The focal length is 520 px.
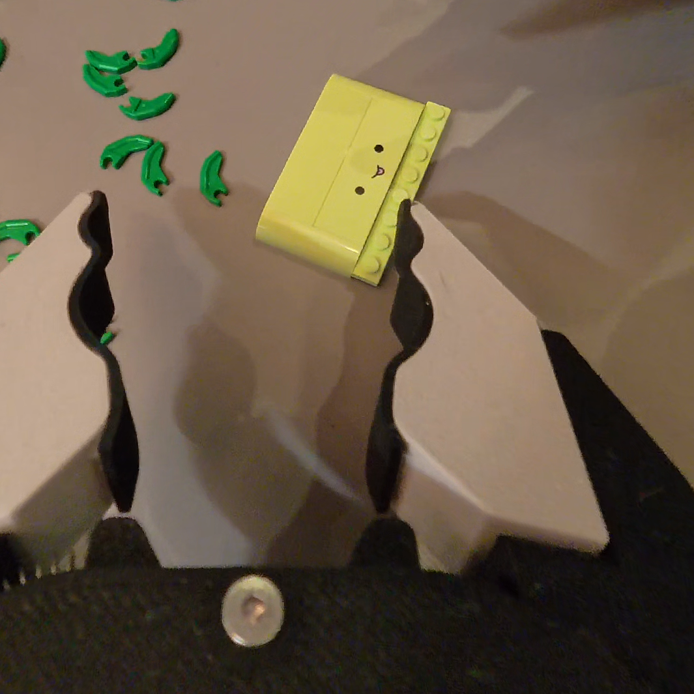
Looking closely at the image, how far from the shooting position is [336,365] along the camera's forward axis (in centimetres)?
15.8

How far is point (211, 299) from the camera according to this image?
0.514 feet

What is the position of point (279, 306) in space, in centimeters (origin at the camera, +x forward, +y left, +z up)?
(15.9, 2.3, 1.4)

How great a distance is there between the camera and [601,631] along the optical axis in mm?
63

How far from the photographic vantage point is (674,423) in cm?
16.5

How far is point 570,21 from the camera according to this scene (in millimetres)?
182

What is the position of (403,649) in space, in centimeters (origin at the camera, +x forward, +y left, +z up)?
(5.5, -0.4, -2.6)

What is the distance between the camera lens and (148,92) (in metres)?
0.163

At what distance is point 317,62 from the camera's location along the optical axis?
0.562ft

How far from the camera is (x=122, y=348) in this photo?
0.498ft

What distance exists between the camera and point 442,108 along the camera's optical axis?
16.4cm

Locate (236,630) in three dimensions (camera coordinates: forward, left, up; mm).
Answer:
(54, 12, -26)
